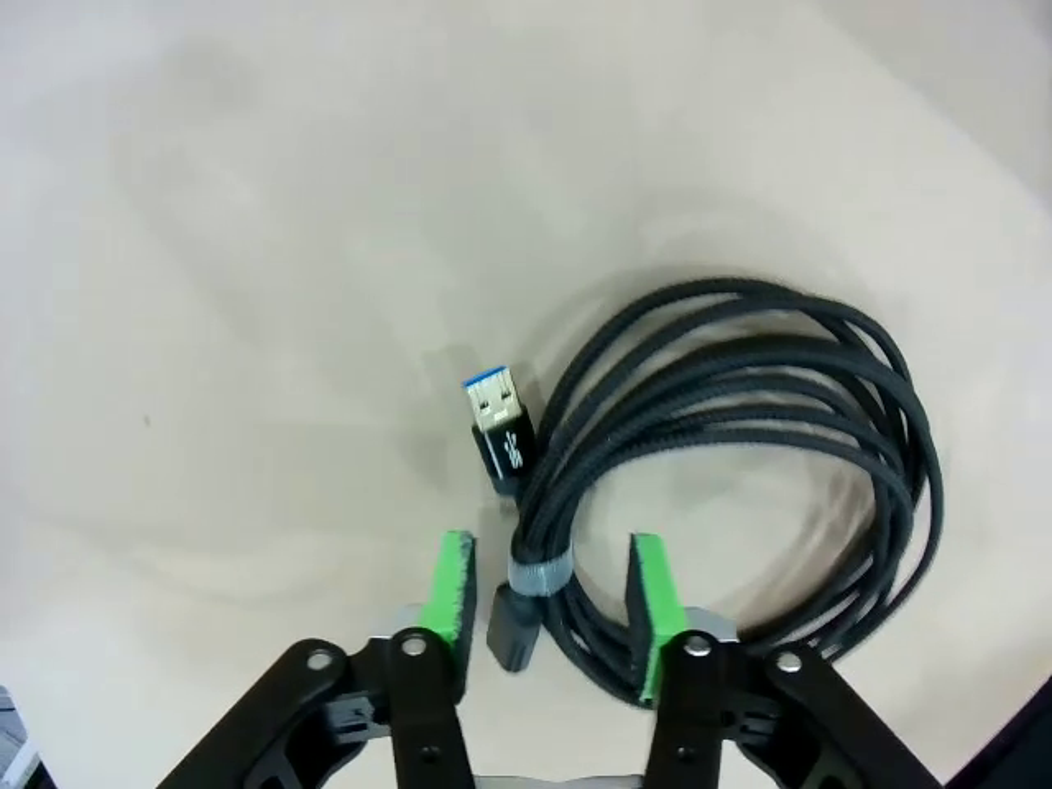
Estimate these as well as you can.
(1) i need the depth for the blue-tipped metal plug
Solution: The blue-tipped metal plug sits about 5.9 in away.
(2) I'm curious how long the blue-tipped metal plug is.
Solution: It measures roughly 1.2 in.
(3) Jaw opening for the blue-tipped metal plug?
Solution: I'd say 0.6 in.
